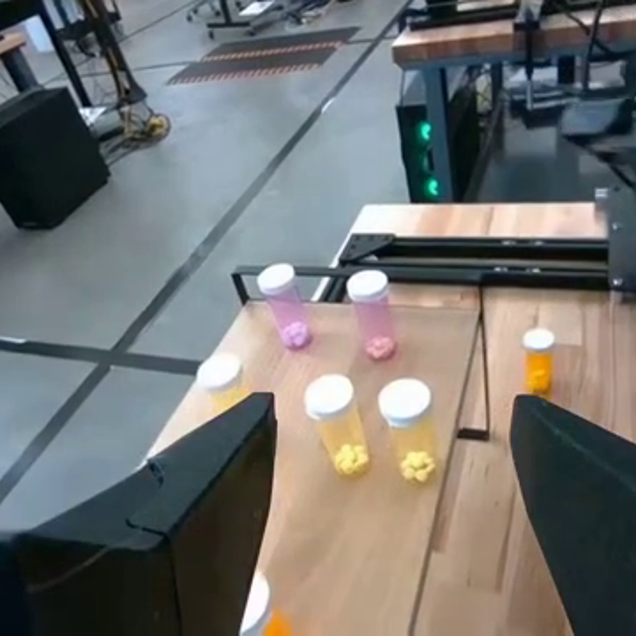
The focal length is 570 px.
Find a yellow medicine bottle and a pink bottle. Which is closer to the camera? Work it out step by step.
Yellow medicine bottle: at (407, 396), depth ≈ 29.0 cm
Pink bottle: at (276, 283), depth ≈ 39.7 cm
Comparison: 29.0 < 39.7
Answer: yellow medicine bottle
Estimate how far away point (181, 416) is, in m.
0.401
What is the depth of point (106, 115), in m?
3.621
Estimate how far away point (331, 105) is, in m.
3.443
